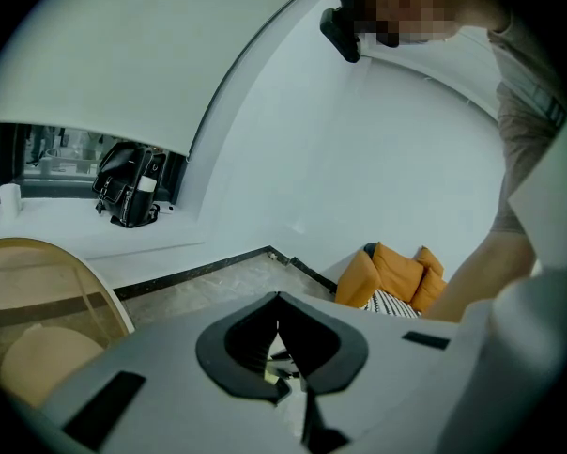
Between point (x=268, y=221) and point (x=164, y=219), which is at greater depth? point (x=268, y=221)
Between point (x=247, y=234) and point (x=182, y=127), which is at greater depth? point (x=247, y=234)
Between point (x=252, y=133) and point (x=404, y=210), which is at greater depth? point (x=404, y=210)
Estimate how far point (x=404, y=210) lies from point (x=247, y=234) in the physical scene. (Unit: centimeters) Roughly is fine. 137 cm
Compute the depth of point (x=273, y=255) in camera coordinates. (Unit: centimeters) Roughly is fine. 151 cm
